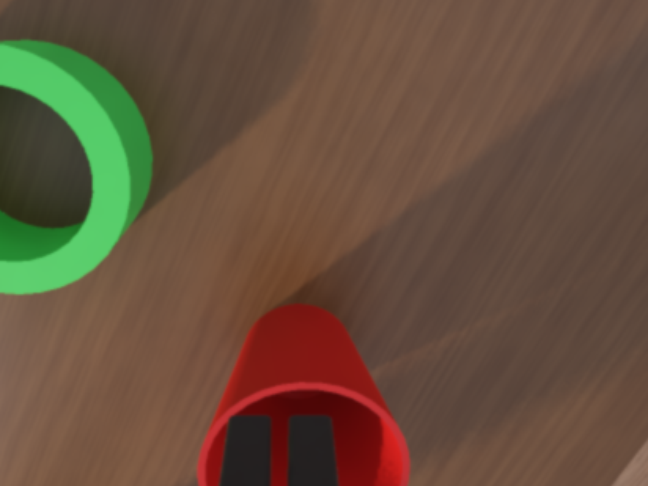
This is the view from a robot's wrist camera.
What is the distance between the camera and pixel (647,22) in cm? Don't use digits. Thirty centimetres
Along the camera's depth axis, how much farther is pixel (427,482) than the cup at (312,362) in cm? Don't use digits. Twelve centimetres
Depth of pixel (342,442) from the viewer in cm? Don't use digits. Thirty-one centimetres
